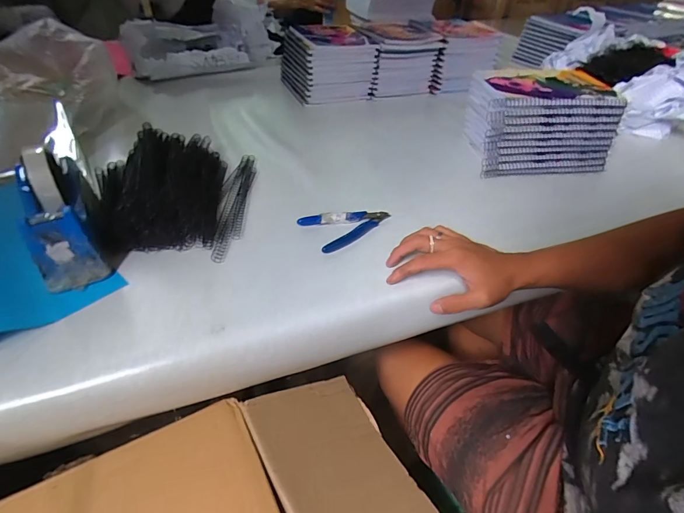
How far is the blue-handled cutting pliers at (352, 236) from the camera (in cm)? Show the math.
Opposite edges: (303, 226), (383, 211)
True span parallel to the image plane ≈ 10.9 cm
Span in the image = √((383 - 303)² + (226 - 211)²) = 81 px
Focal length ≈ 370 px
Depth = focal length × true span / span in the image = 370 × 10.9 / 81 = 49.8 cm
